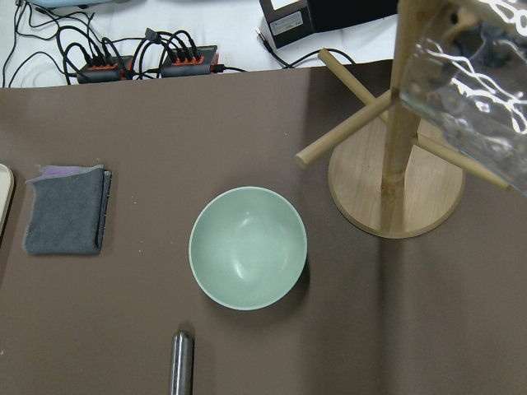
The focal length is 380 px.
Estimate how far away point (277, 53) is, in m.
0.64
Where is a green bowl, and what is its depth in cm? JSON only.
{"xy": [248, 246], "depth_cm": 46.5}
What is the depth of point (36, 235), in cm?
54.1
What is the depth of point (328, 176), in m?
0.46
